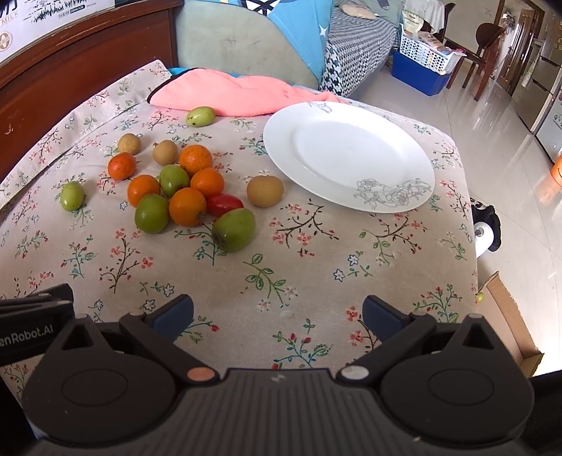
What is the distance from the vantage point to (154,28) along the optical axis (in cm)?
34.2

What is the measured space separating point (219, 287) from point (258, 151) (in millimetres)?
162

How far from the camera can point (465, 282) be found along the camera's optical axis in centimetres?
20.4

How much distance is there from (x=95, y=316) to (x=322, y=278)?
18.1 centimetres

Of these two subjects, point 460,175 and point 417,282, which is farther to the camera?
point 460,175

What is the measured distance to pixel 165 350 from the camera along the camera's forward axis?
0.064 metres

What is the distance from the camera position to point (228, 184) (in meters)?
0.240

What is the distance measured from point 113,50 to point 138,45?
6.1 centimetres

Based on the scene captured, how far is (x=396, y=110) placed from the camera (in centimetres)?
108.4

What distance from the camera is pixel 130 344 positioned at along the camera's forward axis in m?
0.073

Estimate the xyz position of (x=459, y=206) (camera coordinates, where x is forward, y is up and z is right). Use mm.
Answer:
(260, 36, 220)

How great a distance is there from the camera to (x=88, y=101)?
294mm

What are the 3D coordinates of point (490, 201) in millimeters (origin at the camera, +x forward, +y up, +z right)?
(778, 139, 849)

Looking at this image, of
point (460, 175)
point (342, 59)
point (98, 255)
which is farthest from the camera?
point (342, 59)

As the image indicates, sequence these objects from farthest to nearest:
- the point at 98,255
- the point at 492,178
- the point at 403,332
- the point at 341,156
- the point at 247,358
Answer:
the point at 492,178 > the point at 341,156 > the point at 98,255 > the point at 247,358 > the point at 403,332

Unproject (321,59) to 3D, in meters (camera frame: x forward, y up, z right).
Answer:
(0.380, 0.311, 0.078)

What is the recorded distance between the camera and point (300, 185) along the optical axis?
9.02 inches

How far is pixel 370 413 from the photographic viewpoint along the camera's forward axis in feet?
0.139

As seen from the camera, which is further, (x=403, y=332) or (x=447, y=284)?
(x=447, y=284)

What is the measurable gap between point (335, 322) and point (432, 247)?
5.08 inches

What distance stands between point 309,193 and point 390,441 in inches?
8.76

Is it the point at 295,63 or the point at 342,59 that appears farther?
the point at 342,59

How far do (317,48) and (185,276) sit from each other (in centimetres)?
41.2
